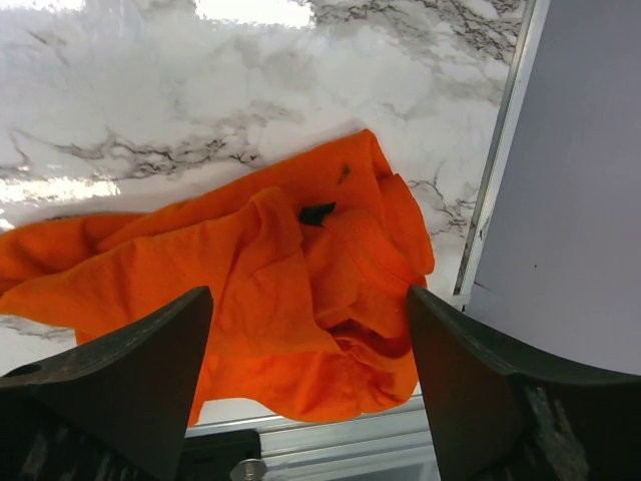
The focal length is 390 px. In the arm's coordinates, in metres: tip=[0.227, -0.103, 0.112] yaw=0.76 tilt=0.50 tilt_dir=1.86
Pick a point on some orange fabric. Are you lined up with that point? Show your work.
Orange fabric: pixel (307, 340)
Spot straight below the gripper: (288, 247)
Error right in the image: about 0.007 m
Error up in the image: about -0.055 m
Image right, in the arm's axes = (cos(yaw), sin(yaw)) = (cos(0.76), sin(0.76)) = (0.725, 0.689)
Image up, in the arm's axes = (-sin(yaw), cos(yaw)) = (-0.689, 0.725)
Move = error right * image right + error up * image up = 0.007 * (0.725, 0.689) + (-0.055) * (-0.689, 0.725) = (0.043, -0.035) m
Goal = tip + move = (0.227, -0.103) + (0.043, -0.035) = (0.270, -0.138) m
Length of the move = sqrt(0.043^2 + (-0.035)^2) = 0.055 m
Lined up (within 0.02 m)? 0.055 >= 0.02, so no
